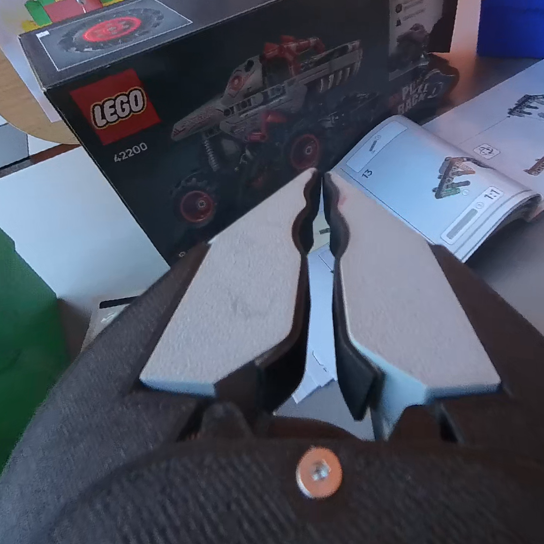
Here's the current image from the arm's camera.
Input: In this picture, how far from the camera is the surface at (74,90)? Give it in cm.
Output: 16.9
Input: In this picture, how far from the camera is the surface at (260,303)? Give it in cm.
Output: 8.2
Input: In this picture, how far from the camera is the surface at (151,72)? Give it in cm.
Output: 17.8
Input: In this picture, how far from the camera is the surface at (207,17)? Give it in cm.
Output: 18.3
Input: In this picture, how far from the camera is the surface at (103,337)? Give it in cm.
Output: 8.0
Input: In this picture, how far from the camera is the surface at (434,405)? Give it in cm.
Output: 6.4
